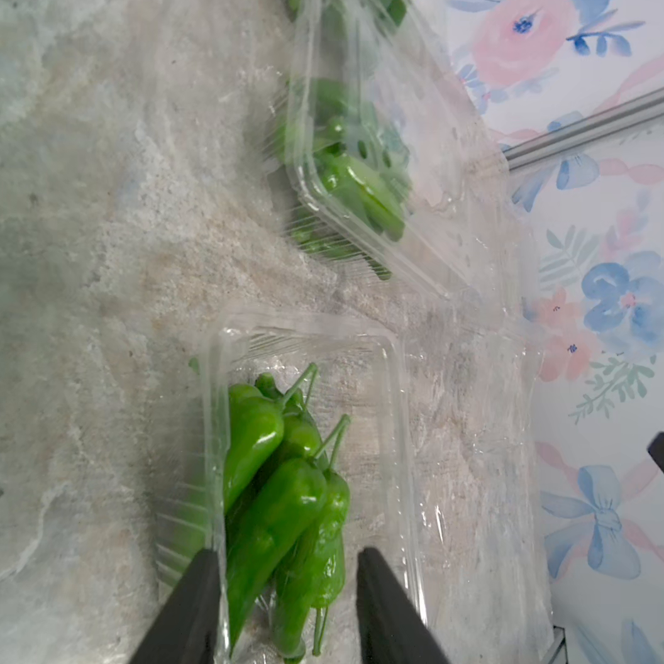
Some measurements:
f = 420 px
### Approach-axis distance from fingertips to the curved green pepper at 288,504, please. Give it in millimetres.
47 millimetres.

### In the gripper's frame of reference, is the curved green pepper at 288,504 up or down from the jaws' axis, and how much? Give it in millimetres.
Down: 35 millimetres.

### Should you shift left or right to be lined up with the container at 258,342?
Left.

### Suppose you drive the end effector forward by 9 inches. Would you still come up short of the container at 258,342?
No.

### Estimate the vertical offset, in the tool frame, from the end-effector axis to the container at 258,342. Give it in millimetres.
Down: 21 millimetres.

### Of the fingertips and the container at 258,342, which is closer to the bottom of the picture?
The fingertips.

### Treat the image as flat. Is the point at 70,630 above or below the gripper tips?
Below.

